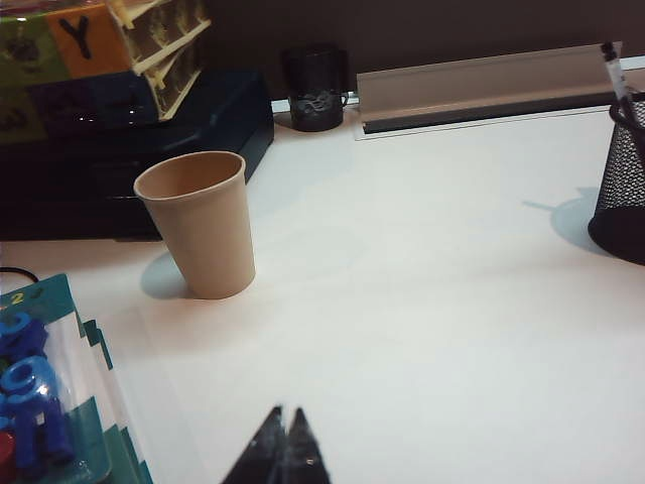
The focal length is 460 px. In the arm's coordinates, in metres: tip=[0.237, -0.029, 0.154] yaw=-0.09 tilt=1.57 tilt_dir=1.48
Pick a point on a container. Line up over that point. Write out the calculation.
Container: pixel (622, 182)
Where the gripper would land: below the picture
Error right in the picture ~ 0.201 m
Error up in the picture ~ 0.239 m
Picture right, in the arm's axes = (cos(yaw), sin(yaw)) = (cos(-0.09), sin(-0.09)) = (0.996, -0.090)
Picture up, in the arm's axes = (-sin(yaw), cos(yaw)) = (0.090, 0.996)
Move = error right * picture right + error up * picture up = 0.201 * (0.996, -0.090) + 0.239 * (0.090, 0.996) = (0.222, 0.220) m
Target = tip + move = (0.237, -0.029) + (0.222, 0.220) = (0.459, 0.191) m
Distance to move = sqrt(0.222**2 + 0.220**2) = 0.313 m
Already lined up (within 0.02 m)? 0.313 >= 0.02, so no
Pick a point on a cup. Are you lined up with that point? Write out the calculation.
Cup: pixel (199, 222)
Where the gripper would land: below the picture
Error right in the picture ~ -0.089 m
Error up in the picture ~ 0.207 m
Picture right, in the arm's axes = (cos(yaw), sin(yaw)) = (cos(-0.09), sin(-0.09)) = (0.996, -0.090)
Picture up, in the arm's axes = (-sin(yaw), cos(yaw)) = (0.090, 0.996)
Move = error right * picture right + error up * picture up = -0.089 * (0.996, -0.090) + 0.207 * (0.090, 0.996) = (-0.070, 0.214) m
Target = tip + move = (0.237, -0.029) + (-0.070, 0.214) = (0.167, 0.185) m
Distance to move = sqrt((-0.070)**2 + 0.214**2) = 0.225 m
Lined up (within 0.02 m)? 0.225 >= 0.02, so no
